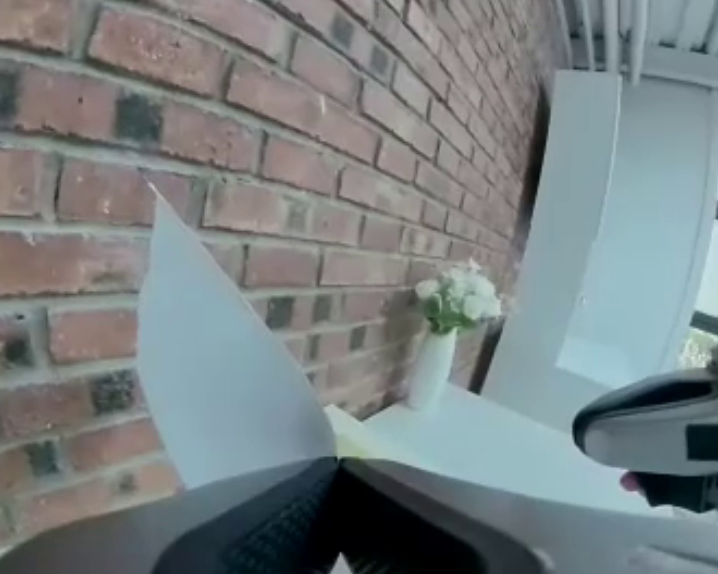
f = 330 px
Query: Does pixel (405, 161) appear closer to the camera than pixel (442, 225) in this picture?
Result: Yes.
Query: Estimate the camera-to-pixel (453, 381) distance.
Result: 113.6 cm.
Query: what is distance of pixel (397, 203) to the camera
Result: 52.8 cm.
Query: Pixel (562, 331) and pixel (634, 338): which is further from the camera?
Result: Pixel (634, 338).
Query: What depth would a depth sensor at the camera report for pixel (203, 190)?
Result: 27.2 cm.
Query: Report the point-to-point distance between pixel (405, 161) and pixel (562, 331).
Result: 100.4 cm.
